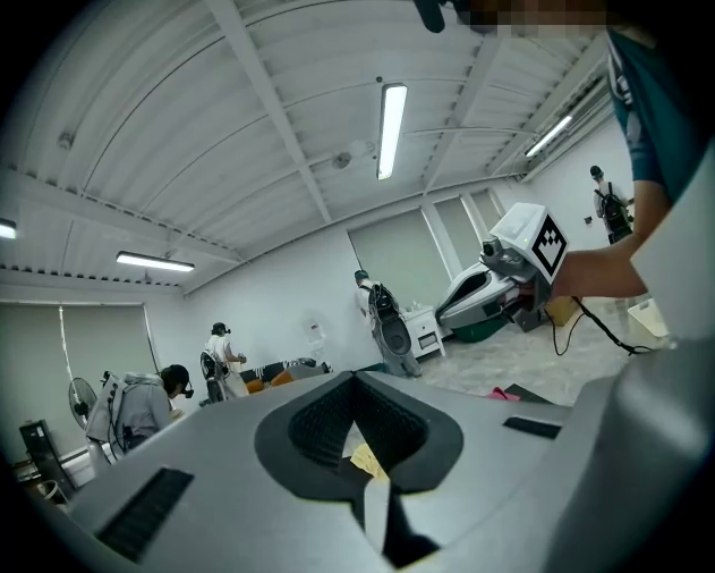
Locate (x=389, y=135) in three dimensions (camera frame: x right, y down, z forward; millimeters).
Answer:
(304, -1445, 1301)

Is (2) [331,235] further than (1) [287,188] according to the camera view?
Yes

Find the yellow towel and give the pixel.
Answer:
[366,458]

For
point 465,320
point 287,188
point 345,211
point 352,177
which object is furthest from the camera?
point 345,211

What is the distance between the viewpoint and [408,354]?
2269 millimetres

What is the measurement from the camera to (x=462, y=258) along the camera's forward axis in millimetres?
3240

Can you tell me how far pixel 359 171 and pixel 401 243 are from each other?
5.284 feet

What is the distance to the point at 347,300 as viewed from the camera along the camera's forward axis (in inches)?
123.39

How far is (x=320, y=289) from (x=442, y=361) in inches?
95.39

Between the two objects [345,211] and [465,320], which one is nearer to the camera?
[465,320]

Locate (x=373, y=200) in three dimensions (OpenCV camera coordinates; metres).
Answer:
(0.298, -1.622, 2.997)

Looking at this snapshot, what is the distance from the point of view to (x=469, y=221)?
3298 mm

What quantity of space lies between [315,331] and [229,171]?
8.483 feet

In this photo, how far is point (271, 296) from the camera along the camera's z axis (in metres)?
3.180

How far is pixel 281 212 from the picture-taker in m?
2.476

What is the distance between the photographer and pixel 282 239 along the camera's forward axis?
3.036 meters

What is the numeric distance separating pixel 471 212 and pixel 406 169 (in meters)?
1.908

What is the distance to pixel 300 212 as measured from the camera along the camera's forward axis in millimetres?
2698
